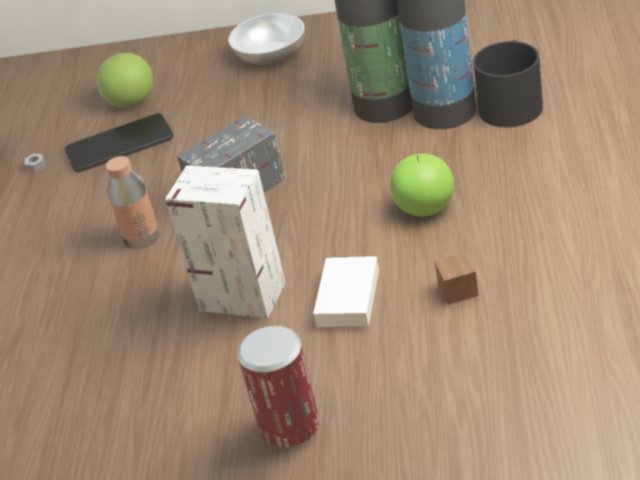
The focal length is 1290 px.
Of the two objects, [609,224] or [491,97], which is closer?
[609,224]

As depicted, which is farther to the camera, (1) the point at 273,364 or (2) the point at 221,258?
(2) the point at 221,258

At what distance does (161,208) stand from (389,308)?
395 mm

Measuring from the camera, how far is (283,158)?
1789 millimetres

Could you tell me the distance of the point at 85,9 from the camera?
82.52 inches

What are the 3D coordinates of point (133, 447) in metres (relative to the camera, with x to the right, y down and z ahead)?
(-0.203, 0.226, 1.408)

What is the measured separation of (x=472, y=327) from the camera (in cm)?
146.5

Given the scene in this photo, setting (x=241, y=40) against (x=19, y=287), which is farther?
(x=241, y=40)

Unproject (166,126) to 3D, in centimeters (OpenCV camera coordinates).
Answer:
(-22.4, -16.6, 188.8)

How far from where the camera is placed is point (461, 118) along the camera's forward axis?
177.2cm

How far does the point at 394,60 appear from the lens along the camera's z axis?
1.76 meters

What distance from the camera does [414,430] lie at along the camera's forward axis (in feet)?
4.46

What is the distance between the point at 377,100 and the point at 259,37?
327 millimetres

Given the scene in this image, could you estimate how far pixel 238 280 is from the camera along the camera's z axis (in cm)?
150.9

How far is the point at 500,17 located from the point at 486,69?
9.07 inches

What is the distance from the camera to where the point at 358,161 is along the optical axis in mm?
1753

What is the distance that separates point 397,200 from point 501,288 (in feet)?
0.62
